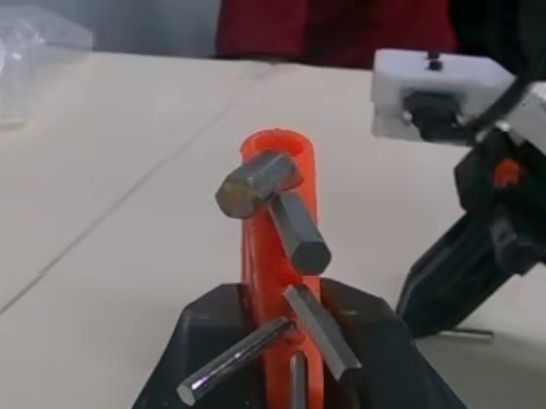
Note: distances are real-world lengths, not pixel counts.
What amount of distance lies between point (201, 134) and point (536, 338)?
1.041ft

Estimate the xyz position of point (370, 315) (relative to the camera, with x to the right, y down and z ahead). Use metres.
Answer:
(0.011, 0.013, 0.085)

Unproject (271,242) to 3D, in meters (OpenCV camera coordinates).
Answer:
(0.000, 0.005, 0.083)

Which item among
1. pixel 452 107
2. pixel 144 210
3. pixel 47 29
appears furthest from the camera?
pixel 47 29

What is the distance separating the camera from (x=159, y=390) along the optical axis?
0.229 feet

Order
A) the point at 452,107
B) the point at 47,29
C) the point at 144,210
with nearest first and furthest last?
1. the point at 452,107
2. the point at 144,210
3. the point at 47,29

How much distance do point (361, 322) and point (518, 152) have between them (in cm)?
21.1

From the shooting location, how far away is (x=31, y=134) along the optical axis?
564 mm

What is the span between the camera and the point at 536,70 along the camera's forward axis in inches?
10.80

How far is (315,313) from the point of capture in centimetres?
7.7

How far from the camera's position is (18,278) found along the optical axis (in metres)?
0.370

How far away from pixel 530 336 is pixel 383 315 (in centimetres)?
26.7

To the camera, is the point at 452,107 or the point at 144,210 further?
the point at 144,210

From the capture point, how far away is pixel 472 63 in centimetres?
29.5

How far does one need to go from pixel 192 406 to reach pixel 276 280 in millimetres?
20

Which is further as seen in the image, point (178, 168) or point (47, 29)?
point (47, 29)

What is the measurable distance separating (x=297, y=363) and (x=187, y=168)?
1.414ft

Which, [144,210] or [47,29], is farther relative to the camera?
[47,29]

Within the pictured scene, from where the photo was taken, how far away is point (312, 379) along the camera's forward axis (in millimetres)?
78

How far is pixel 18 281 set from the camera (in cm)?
36.6

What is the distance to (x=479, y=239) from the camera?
28.5cm

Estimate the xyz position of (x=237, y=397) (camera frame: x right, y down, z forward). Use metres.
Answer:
(-0.004, 0.019, 0.068)
